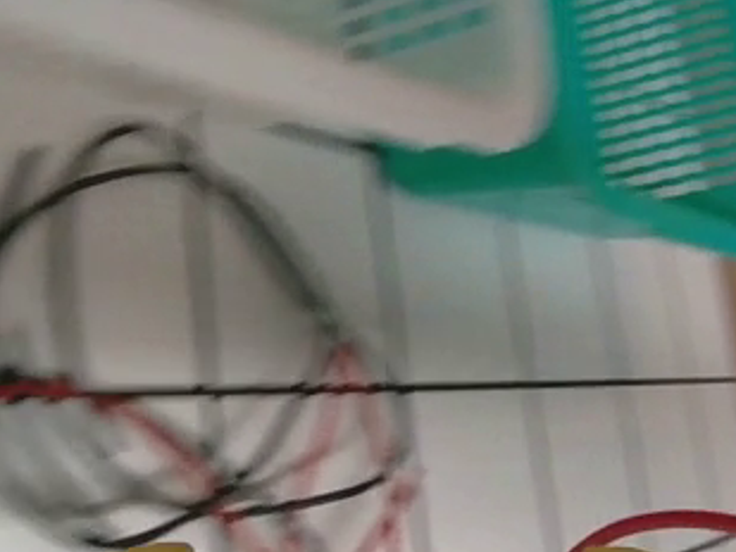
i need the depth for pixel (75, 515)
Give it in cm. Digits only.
26.0

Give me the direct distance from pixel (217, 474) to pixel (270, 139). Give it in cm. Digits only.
12.6

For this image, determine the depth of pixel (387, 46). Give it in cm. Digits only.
32.0

